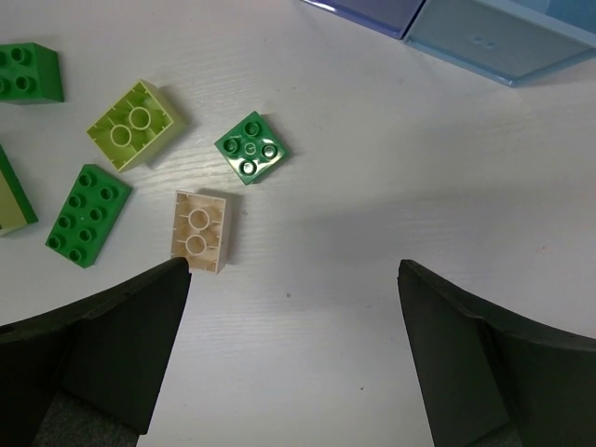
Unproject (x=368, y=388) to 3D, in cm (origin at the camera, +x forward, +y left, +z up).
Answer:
(25.3, -4.3, -11.7)

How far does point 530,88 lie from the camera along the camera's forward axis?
0.711ft

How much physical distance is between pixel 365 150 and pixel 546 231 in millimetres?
126

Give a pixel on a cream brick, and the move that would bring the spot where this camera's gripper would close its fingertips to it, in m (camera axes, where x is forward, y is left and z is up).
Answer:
[199, 231], offset (0.074, 0.059, 0.013)

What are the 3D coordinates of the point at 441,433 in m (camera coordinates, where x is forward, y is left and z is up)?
(0.103, -0.039, -0.060)

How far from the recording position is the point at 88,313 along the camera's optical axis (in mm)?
88

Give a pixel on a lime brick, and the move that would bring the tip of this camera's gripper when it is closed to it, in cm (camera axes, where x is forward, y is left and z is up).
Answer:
[135, 124], offset (6.5, 9.5, 7.6)

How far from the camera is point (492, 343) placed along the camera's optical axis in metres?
0.075

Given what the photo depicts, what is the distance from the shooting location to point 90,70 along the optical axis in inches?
9.09

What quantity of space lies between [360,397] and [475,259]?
0.404 feet

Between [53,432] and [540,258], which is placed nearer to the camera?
[53,432]

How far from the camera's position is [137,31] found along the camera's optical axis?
22.5 cm

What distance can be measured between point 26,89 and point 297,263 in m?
0.193

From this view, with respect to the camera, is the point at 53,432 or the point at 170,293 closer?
the point at 53,432

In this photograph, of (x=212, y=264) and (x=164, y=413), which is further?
(x=164, y=413)

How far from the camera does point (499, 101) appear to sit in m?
0.219

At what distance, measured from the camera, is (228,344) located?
254mm

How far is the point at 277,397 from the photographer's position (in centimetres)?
25.8

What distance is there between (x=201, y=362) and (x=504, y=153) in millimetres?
245
